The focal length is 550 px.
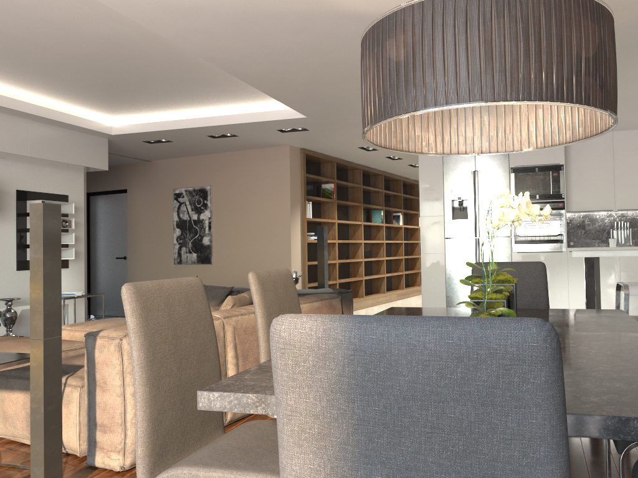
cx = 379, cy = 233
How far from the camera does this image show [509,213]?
162 cm

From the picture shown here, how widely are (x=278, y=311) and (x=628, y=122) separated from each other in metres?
5.73

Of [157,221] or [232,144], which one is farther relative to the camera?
[157,221]

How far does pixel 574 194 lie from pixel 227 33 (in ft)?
16.7

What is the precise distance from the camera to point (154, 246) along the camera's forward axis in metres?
8.65

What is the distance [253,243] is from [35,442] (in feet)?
18.3

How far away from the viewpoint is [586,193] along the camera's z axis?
7.17 metres

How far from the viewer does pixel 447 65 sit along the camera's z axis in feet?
4.69

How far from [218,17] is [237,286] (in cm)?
512

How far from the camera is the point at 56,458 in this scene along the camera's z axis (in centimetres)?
236

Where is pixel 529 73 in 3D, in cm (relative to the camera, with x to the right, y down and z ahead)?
(38, -41, 139)

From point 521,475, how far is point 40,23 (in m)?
4.49

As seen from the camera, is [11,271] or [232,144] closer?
[11,271]

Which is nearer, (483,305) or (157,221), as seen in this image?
(483,305)

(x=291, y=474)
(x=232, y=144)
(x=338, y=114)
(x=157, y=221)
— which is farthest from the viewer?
(x=157, y=221)

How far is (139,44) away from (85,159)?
2.86 meters

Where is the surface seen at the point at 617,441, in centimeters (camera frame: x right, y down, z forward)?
(78, 68, 179)

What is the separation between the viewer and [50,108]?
6005 mm

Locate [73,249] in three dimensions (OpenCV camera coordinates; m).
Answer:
(-3.68, 0.19, 6.58)

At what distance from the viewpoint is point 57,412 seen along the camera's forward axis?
2.37m

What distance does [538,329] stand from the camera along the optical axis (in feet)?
2.06

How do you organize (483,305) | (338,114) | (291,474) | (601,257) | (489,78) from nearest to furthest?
(291,474), (489,78), (483,305), (338,114), (601,257)

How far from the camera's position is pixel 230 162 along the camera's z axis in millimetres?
8028
